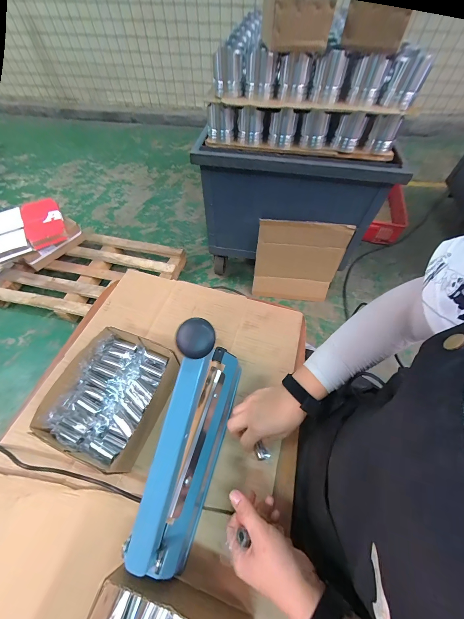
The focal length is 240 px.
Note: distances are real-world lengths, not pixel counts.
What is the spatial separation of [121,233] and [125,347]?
4.475 feet

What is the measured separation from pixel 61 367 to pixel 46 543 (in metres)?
0.275

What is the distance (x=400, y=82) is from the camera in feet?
2.096

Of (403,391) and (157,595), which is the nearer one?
(403,391)

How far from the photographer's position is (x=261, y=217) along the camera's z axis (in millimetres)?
1050

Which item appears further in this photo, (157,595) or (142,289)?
(142,289)

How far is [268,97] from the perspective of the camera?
788 millimetres

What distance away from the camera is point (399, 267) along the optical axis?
54.68 inches

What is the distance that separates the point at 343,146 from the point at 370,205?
23.9 centimetres

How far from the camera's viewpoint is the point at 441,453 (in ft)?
0.495

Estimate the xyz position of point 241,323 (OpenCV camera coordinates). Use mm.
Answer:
(22, 31, 555)

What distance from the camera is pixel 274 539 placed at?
0.921 feet

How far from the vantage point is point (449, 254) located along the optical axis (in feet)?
0.886

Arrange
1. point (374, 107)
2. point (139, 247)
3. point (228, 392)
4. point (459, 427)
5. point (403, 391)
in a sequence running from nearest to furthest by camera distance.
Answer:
1. point (459, 427)
2. point (403, 391)
3. point (228, 392)
4. point (374, 107)
5. point (139, 247)

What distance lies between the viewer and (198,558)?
343 mm

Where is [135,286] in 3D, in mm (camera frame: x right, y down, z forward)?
(-241, -57, 604)

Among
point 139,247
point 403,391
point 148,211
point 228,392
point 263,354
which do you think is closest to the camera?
point 403,391

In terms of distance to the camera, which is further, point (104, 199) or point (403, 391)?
point (104, 199)

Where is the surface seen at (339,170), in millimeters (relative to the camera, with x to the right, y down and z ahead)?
(358, -461, 801)

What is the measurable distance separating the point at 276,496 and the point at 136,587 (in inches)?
8.26

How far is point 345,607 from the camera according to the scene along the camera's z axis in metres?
0.253

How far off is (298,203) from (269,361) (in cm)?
71.0

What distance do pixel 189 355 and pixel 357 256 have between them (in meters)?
1.490
